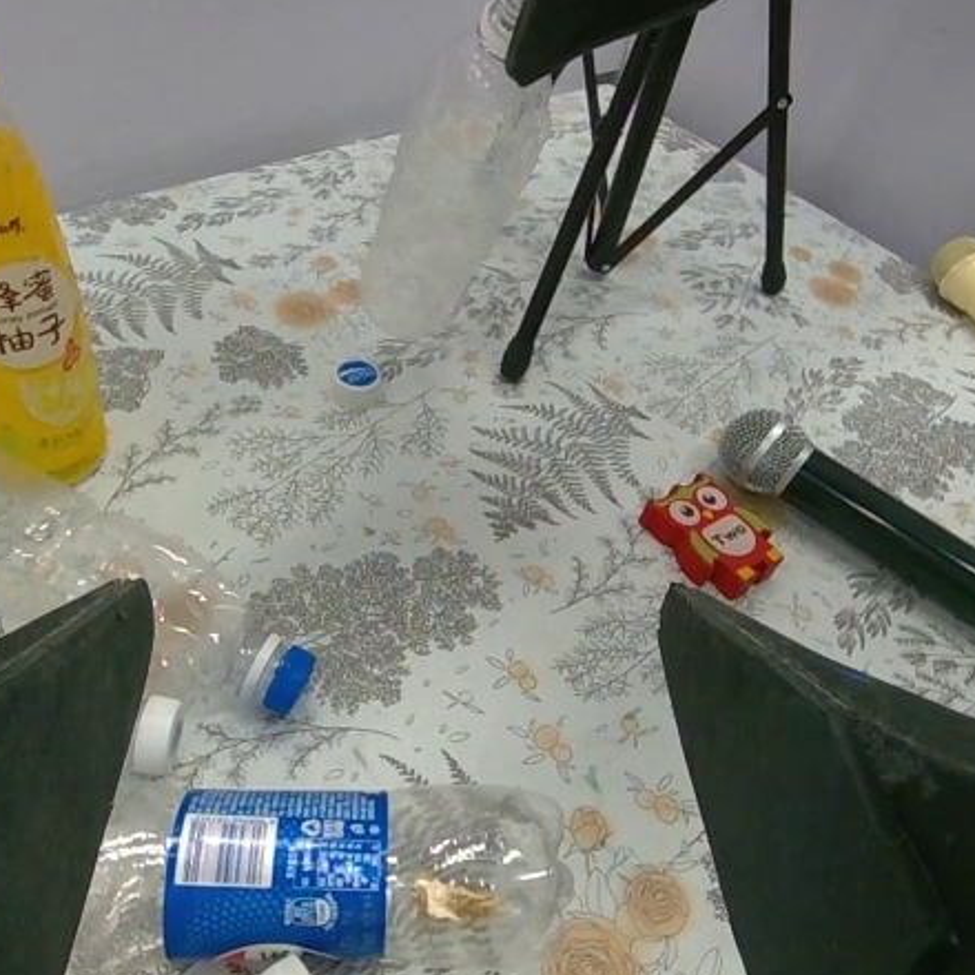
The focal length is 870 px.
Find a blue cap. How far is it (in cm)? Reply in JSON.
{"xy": [291, 679], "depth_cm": 37.5}
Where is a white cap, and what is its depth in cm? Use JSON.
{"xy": [158, 725], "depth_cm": 33.6}
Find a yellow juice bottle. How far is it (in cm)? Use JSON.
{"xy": [1, 282], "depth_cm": 36.5}
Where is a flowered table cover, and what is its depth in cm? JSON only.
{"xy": [444, 535], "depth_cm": 47.6}
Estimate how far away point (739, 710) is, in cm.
11.4
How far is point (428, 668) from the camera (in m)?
0.42
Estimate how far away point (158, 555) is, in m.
0.44
